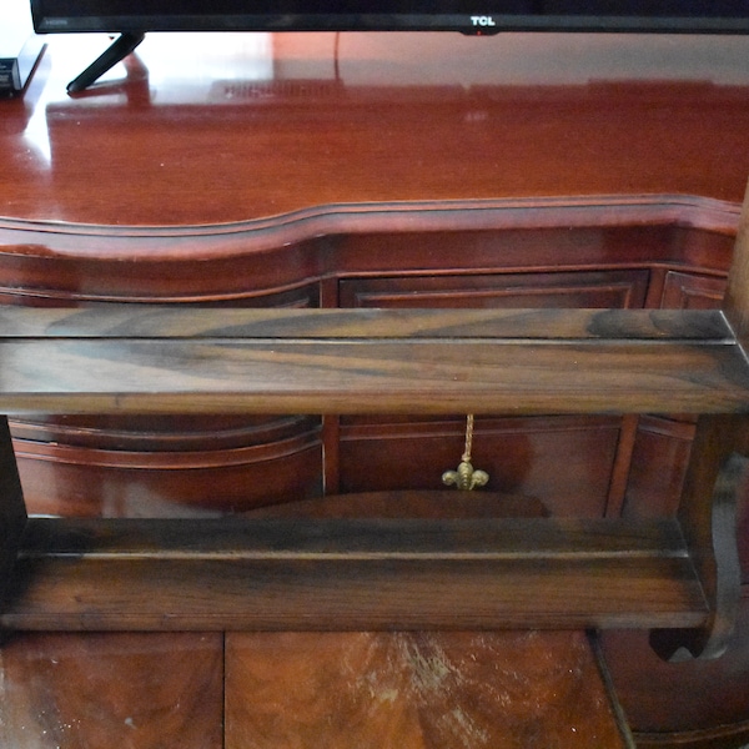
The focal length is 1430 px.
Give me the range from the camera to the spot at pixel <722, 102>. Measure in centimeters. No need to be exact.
The camera is 111 centimeters from the spot at pixel <722, 102>.
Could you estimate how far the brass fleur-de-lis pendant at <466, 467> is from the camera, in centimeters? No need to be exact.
104 centimeters from the camera.
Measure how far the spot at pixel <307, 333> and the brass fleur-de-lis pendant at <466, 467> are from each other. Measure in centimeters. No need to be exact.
23 centimeters
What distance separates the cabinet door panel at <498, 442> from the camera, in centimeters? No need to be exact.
Around 104 centimeters.
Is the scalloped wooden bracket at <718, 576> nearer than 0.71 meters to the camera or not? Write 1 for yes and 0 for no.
0
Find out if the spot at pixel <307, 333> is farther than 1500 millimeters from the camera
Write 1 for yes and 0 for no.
0
